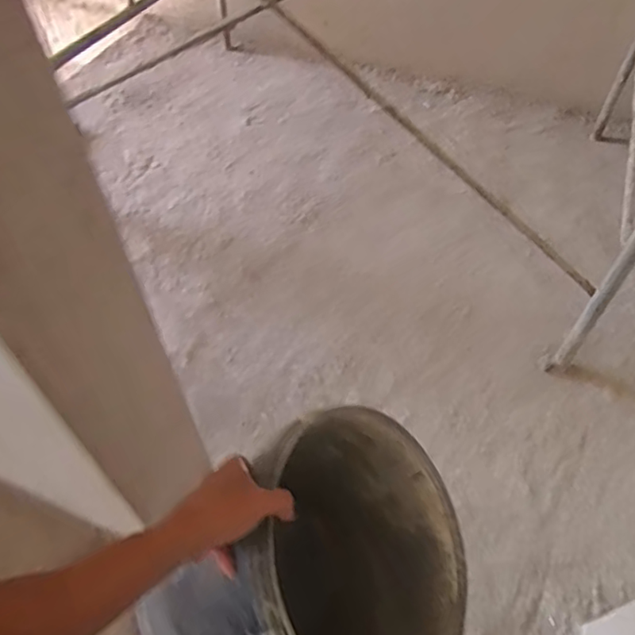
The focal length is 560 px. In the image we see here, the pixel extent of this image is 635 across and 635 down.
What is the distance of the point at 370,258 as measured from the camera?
6.511 feet

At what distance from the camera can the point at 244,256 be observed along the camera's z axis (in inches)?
78.85

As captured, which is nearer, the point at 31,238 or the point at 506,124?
the point at 31,238

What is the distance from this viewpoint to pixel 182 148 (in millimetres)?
2397

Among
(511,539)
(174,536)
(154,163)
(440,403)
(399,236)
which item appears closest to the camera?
(174,536)

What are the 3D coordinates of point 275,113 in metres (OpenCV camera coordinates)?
(-0.200, -0.975, 2.536)

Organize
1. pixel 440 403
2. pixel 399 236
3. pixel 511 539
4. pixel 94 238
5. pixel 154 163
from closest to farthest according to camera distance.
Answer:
pixel 94 238 < pixel 511 539 < pixel 440 403 < pixel 399 236 < pixel 154 163

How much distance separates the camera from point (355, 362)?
1.733 m

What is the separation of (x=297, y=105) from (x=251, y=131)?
290 mm

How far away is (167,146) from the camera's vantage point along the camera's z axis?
2.405 meters

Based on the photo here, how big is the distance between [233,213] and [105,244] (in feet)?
4.688

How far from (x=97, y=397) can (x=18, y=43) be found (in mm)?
498

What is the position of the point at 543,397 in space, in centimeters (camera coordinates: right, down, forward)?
(65.9, 22.0, 163.4)

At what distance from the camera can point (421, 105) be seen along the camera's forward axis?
254.1 centimetres

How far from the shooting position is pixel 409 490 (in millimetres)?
801

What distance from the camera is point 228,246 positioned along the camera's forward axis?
2.036 m

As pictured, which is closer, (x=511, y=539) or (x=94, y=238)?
(x=94, y=238)

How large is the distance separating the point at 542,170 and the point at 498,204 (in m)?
1.052

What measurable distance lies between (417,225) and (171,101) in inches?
57.31

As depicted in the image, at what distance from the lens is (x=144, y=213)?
214.4cm

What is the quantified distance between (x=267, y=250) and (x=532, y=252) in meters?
0.959

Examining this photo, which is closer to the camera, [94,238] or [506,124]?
[94,238]

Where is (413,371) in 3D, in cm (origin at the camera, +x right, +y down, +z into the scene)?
(29.1, 15.1, 170.4)
